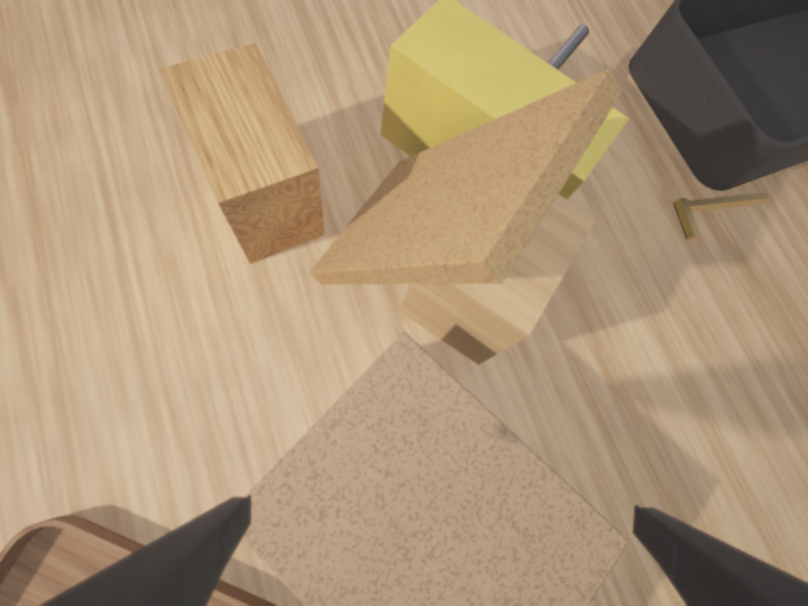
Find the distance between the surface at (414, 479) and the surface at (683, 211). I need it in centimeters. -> 22.0 centimeters
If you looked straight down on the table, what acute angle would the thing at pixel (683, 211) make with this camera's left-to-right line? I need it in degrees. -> 10 deg
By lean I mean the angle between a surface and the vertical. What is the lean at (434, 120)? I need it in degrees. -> 0 deg
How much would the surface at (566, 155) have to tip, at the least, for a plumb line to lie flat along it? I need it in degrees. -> 59 deg
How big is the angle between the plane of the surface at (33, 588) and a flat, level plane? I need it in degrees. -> 0 deg
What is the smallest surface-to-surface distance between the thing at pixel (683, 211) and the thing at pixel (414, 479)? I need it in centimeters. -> 16.6 centimeters
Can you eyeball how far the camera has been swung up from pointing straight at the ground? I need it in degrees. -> 19 deg
